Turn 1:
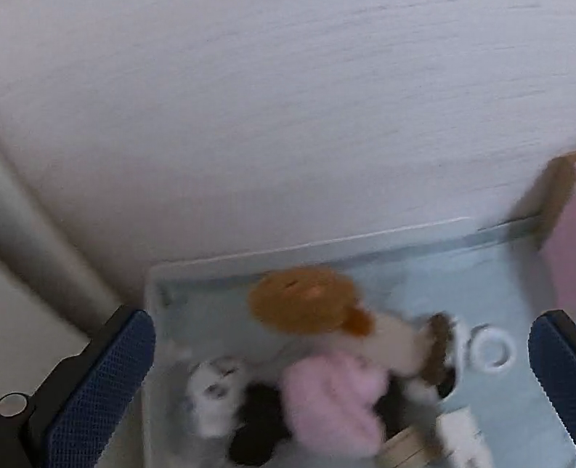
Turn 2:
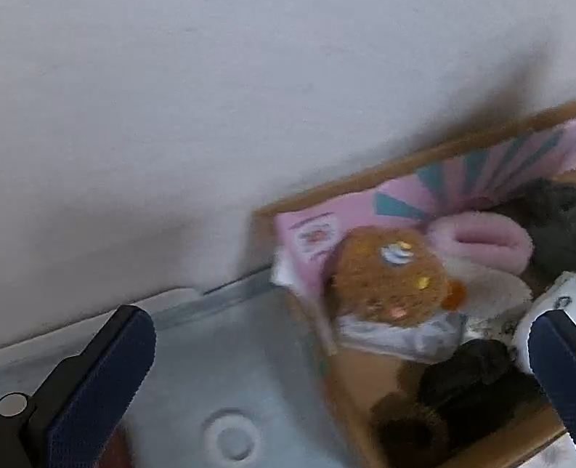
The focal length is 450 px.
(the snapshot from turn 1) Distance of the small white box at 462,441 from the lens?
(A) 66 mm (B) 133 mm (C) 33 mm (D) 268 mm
(D)
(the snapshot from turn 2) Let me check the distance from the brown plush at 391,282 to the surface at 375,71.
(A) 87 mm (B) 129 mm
(B)
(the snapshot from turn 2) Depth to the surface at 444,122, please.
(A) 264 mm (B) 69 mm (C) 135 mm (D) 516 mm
(A)
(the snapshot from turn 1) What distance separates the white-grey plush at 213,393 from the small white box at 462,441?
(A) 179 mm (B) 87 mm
(A)
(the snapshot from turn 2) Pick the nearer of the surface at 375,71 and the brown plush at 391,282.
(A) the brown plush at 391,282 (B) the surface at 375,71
(B)
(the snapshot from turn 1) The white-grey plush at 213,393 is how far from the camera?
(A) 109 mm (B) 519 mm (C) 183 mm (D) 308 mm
(D)
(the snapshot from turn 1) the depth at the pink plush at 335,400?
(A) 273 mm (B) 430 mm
(A)
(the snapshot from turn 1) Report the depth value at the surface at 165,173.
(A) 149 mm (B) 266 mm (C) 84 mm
(B)
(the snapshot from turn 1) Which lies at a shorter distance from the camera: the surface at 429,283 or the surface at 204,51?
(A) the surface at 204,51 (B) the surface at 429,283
(A)
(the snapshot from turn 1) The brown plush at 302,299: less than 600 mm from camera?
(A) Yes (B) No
(A)
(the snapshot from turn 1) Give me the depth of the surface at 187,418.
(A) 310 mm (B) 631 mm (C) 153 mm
(A)
